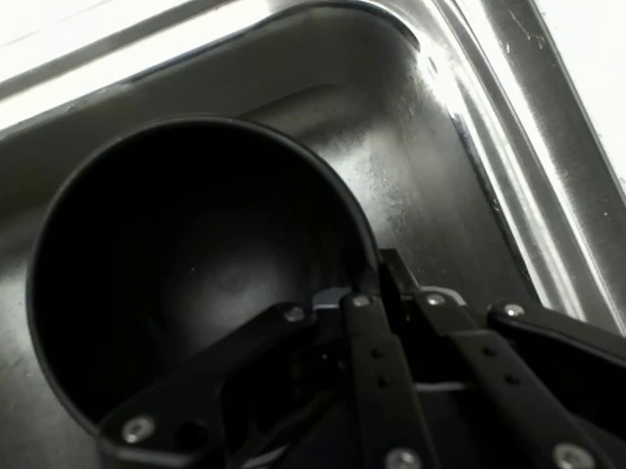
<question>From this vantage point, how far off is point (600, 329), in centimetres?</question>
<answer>11.6 cm</answer>
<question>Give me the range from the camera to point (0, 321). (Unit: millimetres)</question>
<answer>343 mm</answer>
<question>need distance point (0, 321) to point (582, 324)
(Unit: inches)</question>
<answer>14.7 in</answer>
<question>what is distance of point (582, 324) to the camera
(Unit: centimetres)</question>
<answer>11.9 cm</answer>
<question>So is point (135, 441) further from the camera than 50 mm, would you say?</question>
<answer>yep</answer>
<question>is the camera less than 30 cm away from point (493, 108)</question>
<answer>yep</answer>
